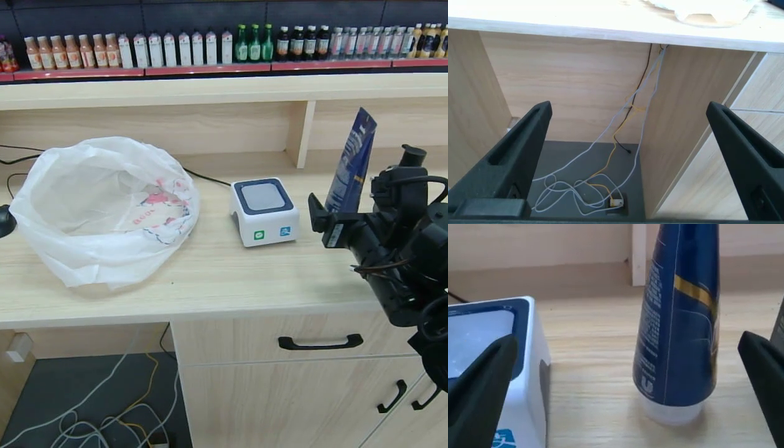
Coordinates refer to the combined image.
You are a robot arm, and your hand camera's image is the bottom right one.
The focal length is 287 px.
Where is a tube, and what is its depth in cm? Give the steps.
Pixel: (681, 310)
Edges: (642, 307), (718, 312)
Span in pixels = √((718 − 642)² + (312 − 307)²) = 76 px
Real span ≈ 4.0 cm
Depth = focal length × real span / span in pixels = 287 × 4.0 / 76 = 15.1 cm
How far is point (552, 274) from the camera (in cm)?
46.0
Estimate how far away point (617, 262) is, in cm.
47.7
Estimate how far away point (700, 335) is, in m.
0.147
